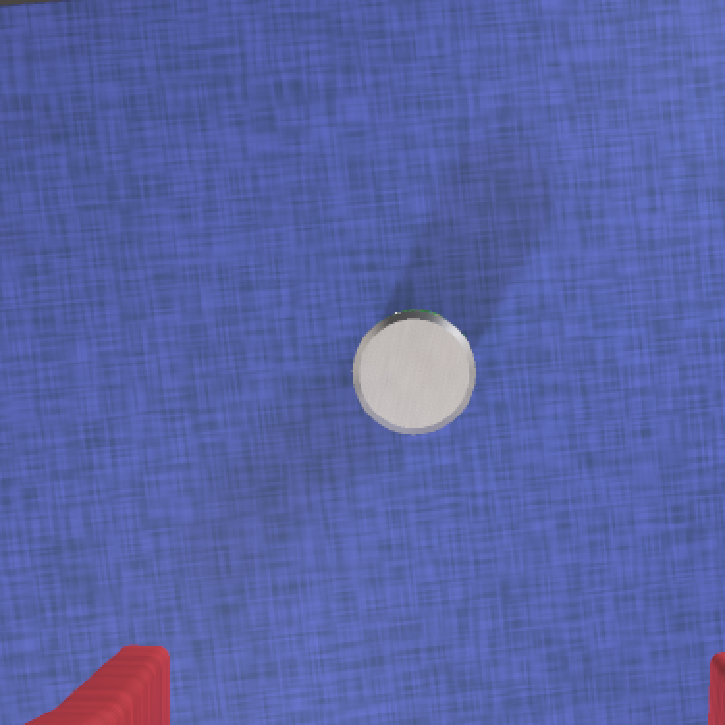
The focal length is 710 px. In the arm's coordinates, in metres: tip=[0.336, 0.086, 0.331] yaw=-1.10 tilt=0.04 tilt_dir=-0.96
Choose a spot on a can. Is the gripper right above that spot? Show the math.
Can: at (413, 373)
Spot straight below the gripper: (426, 410)
Offset right in the picture ≈ -0.009 m
Offset up in the picture ≈ 0.038 m
Picture right, in the arm's axes = (cos(yaw), sin(yaw)) = (cos(-1.10), sin(-1.10)) = (0.454, -0.891)
Picture up, in the arm's axes = (-sin(yaw), cos(yaw)) = (0.891, 0.454)
Move = offset right * picture right + offset up * picture up = -0.009 * (0.454, -0.891) + 0.038 * (0.891, 0.454) = (0.030, 0.025) m
New position = tip + move = (0.336, 0.086) + (0.030, 0.025) = (0.366, 0.111) m
Distance to move = sqrt(0.030^2 + 0.025^2) = 0.039 m
Lined up (within 0.02 m)? 0.039 >= 0.02, so no
